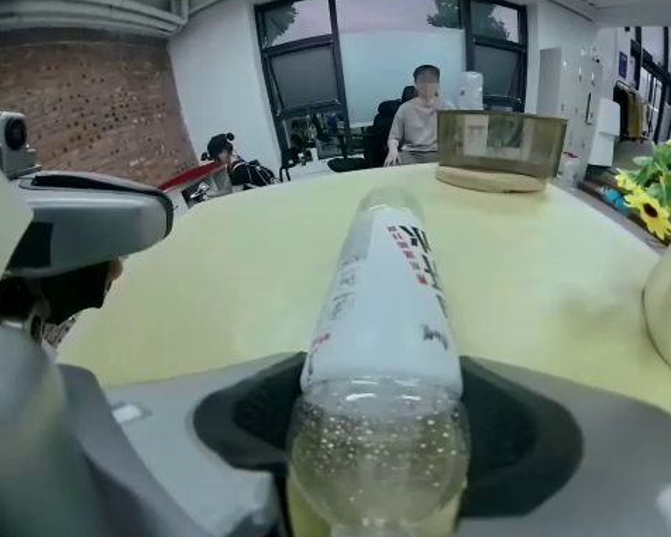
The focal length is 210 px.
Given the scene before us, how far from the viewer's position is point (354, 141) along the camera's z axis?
2.531 meters

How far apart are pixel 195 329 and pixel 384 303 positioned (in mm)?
180

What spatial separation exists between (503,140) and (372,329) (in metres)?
0.359

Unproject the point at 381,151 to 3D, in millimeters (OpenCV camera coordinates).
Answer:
(420, -1165, 1893)

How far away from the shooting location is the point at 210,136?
241.5cm

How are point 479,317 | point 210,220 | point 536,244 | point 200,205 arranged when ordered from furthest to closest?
point 200,205 > point 210,220 > point 536,244 > point 479,317

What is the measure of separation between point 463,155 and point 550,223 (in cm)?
18.5

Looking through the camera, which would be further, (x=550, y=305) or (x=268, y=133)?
(x=268, y=133)

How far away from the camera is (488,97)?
6.242ft

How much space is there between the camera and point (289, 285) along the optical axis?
0.197m

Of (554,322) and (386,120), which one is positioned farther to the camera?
(386,120)

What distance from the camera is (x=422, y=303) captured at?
0.078 metres

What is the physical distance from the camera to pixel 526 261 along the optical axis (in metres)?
0.145

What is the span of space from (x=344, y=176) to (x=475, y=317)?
398 mm

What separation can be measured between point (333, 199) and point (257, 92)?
2798 mm

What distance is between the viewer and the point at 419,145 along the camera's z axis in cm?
144.8

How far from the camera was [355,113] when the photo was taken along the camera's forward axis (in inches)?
92.83

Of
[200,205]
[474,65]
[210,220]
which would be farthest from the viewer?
[474,65]

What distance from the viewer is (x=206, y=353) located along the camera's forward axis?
6.11 inches

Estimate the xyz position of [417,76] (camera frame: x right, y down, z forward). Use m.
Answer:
(0.534, -1.406, 1.121)

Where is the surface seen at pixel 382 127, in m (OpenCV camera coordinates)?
(0.464, -1.551, 2.007)

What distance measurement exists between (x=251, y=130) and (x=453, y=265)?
3.039 metres

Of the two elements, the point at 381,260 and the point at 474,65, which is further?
the point at 474,65
